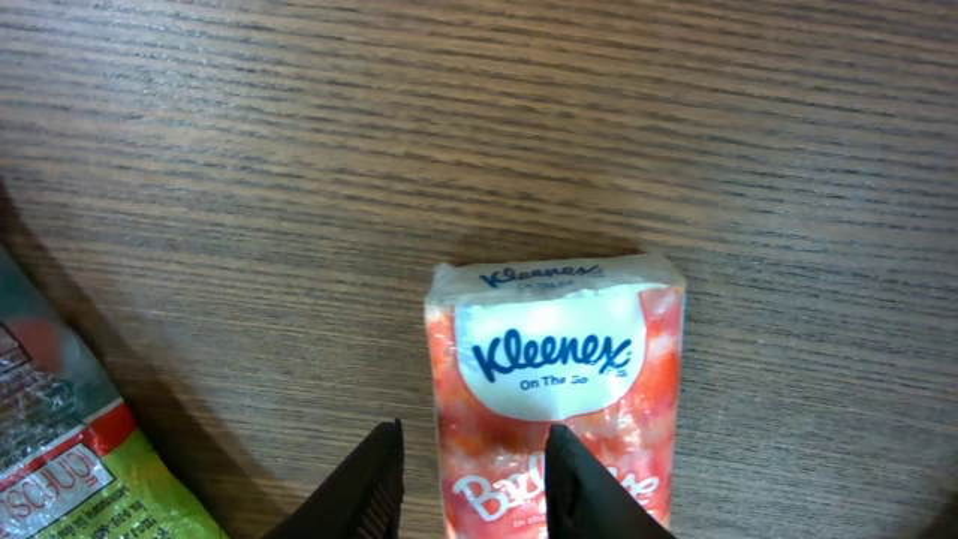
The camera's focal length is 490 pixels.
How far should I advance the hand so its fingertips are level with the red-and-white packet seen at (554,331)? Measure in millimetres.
about 7 millimetres
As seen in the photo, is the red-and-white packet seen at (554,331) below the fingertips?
no
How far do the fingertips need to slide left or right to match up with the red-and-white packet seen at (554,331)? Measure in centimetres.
1.5 centimetres right
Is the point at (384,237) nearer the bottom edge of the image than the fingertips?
no
